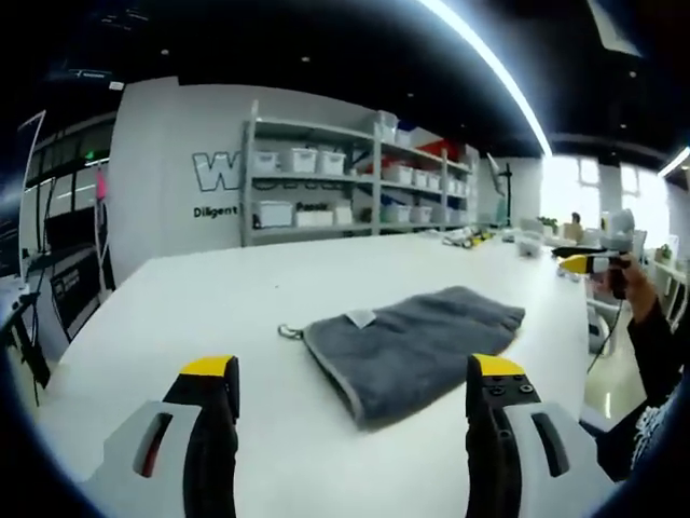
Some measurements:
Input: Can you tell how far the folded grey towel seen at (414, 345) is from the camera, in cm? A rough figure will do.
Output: 26 centimetres or so.
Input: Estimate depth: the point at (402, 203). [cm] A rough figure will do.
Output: 390 centimetres from the camera.
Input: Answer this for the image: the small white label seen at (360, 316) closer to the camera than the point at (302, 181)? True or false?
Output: true
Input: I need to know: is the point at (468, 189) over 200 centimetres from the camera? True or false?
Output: true
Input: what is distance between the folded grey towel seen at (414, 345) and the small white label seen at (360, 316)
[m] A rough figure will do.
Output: ~0.09 metres
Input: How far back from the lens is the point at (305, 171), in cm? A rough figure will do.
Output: The depth is 218 centimetres.
